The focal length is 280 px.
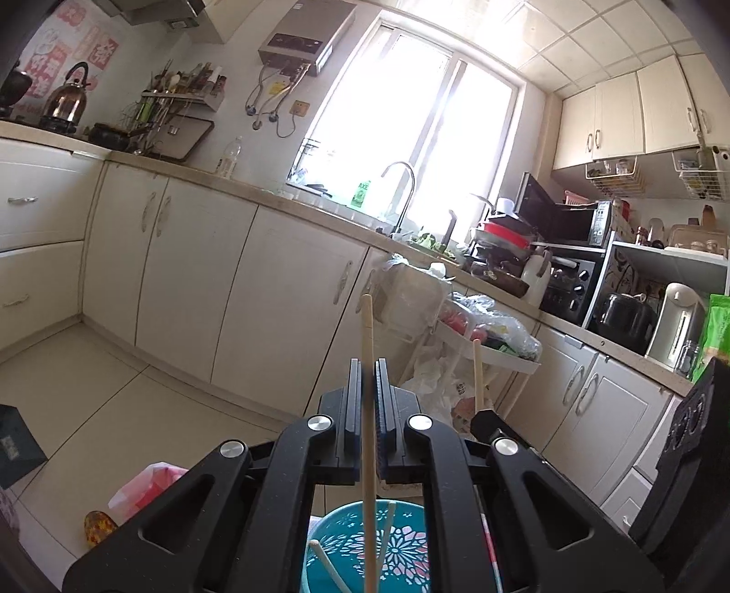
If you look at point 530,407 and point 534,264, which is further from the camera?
point 534,264

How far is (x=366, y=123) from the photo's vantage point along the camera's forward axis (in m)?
1.36

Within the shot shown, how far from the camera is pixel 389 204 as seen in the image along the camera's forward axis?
141.8 centimetres

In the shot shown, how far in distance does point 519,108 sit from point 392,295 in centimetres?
164.6

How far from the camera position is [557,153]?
1.28m

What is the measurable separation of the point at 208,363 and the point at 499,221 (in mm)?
1402

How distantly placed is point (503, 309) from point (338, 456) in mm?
1018

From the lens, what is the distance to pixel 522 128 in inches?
52.64

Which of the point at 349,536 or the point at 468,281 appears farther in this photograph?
the point at 468,281

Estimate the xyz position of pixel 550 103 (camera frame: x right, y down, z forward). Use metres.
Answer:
(1.276, -1.320, 1.248)

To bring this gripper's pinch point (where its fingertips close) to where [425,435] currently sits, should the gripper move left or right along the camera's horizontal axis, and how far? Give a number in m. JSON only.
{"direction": "right", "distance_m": 0.018}

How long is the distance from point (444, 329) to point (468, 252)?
0.83 m

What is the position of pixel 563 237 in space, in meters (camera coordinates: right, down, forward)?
(1.080, -0.317, 1.213)

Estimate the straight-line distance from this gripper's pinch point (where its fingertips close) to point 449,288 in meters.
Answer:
0.67

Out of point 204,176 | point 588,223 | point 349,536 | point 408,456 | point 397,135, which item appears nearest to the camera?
point 408,456

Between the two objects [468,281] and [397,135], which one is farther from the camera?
[397,135]

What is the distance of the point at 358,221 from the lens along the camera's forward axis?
136.2cm

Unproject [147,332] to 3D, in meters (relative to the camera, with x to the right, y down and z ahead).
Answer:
(-0.820, 0.136, 0.834)

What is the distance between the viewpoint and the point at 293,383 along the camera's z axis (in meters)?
0.93

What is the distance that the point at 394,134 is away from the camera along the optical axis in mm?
1392

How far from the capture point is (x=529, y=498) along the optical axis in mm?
43

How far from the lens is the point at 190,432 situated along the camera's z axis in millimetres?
720

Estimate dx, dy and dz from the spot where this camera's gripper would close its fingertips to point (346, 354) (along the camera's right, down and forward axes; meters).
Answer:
(-0.055, 0.158, 0.792)

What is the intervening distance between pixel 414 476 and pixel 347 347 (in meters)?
0.86

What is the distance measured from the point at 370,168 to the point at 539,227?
959 mm

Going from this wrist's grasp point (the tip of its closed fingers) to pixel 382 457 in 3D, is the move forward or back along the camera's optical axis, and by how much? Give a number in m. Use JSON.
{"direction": "back", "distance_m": 0.059}

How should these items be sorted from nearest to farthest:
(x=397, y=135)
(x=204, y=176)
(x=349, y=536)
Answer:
(x=349, y=536), (x=204, y=176), (x=397, y=135)
